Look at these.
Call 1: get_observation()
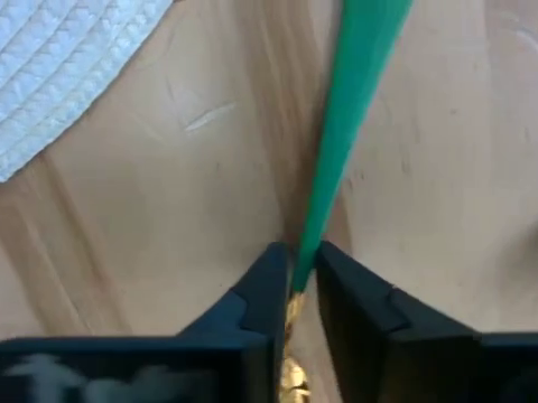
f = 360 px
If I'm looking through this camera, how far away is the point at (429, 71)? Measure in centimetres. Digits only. 9.2
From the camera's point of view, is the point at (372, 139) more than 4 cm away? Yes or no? Yes.
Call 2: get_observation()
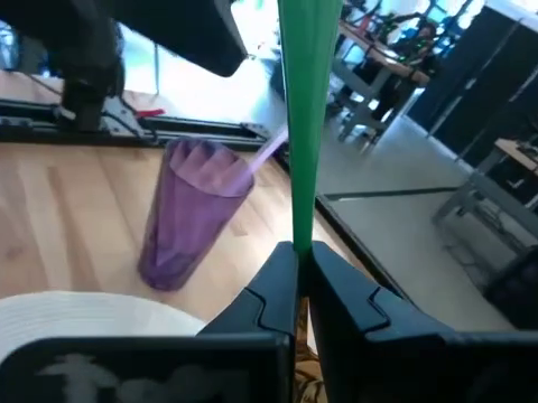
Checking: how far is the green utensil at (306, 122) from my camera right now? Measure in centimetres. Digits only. 8.8
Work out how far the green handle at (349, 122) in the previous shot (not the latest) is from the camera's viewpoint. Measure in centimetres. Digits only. 9.3
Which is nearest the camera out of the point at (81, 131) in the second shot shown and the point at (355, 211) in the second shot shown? point at (81, 131) in the second shot shown
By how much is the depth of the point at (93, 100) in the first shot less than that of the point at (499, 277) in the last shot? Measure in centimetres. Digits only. 236.1
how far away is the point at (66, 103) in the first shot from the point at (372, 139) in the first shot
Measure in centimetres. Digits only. 7.8
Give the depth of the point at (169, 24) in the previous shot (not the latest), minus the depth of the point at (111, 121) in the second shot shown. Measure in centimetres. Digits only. -46.5
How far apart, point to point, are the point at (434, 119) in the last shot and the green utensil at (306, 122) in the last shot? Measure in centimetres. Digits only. 533.0
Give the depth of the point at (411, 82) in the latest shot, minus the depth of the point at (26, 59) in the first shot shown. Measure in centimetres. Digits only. 340.1
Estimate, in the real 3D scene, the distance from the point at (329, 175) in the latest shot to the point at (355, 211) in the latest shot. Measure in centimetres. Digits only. 41.8
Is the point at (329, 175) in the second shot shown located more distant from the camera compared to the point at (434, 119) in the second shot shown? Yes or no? No.
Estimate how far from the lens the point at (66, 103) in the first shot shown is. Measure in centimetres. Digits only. 9.1
